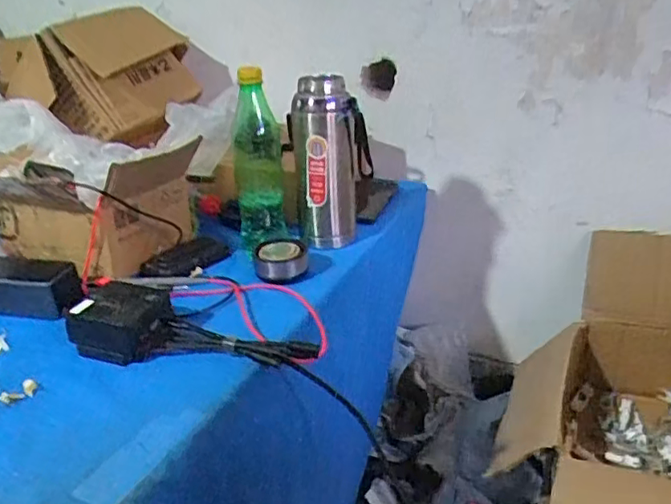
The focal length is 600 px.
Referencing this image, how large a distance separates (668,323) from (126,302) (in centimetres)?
77.6

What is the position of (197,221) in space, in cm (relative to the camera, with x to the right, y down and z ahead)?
(-20.1, -4.5, 87.5)

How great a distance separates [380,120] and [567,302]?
0.471 m

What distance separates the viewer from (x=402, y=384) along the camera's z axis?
1037 mm

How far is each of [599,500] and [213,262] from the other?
1.695ft

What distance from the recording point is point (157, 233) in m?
0.778

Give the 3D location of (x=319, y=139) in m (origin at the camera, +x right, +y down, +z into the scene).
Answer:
(-0.019, -0.138, 0.740)

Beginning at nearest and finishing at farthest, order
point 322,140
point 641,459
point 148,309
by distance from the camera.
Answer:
point 148,309
point 322,140
point 641,459

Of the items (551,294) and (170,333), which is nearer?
(170,333)

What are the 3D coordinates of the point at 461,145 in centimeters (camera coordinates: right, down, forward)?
(22.2, -18.8, 106.5)

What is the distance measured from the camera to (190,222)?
849 mm

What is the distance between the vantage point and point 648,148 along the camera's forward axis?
87.0 centimetres

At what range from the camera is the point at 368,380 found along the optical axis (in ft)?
3.316

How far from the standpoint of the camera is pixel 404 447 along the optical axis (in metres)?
1.044

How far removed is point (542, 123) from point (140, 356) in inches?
27.12

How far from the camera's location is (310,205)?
0.781 metres

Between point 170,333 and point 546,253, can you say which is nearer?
point 170,333

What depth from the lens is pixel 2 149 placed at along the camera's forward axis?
2.816ft

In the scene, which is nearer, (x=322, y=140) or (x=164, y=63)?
(x=322, y=140)

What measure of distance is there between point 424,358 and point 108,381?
59.5cm

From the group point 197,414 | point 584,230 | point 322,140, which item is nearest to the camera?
point 197,414

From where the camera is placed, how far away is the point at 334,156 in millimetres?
773

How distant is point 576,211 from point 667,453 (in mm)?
379
